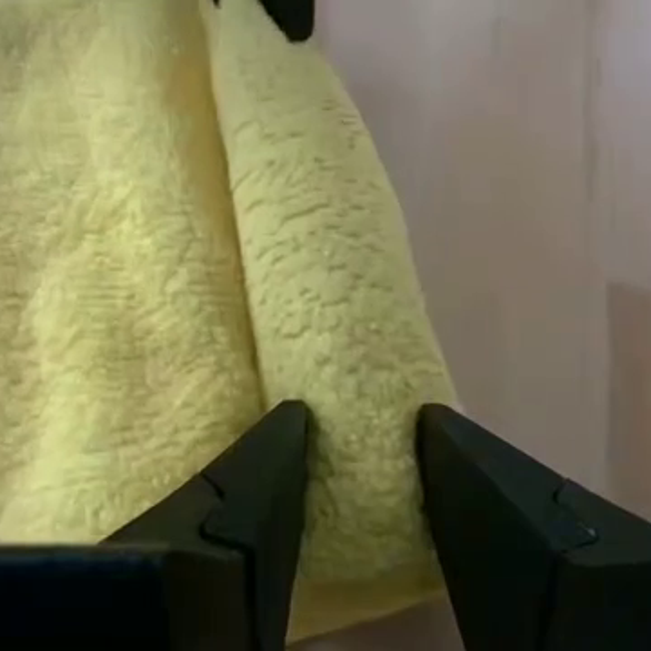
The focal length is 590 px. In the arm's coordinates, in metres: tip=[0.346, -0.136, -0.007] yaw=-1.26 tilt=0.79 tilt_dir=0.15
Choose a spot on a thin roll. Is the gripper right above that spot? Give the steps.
Thin roll: at (315, 272)
Where the gripper would land: (373, 433)
Gap right in the picture ≈ -0.013 m
Gap up in the picture ≈ 0.025 m
Picture right, in the arm's axes = (cos(yaw), sin(yaw)) = (cos(-1.26), sin(-1.26)) = (0.306, -0.952)
Picture up, in the arm's axes = (-sin(yaw), cos(yaw)) = (0.952, 0.306)
Move = gap right * picture right + gap up * picture up = -0.013 * (0.306, -0.952) + 0.025 * (0.952, 0.306) = (0.020, 0.020) m
Goal = tip + move = (0.346, -0.136) + (0.020, 0.020) = (0.366, -0.116) m
Length of the move = sqrt(0.020^2 + 0.020^2) = 0.028 m
Lined up (within 0.02 m)? 0.028 >= 0.02, so no
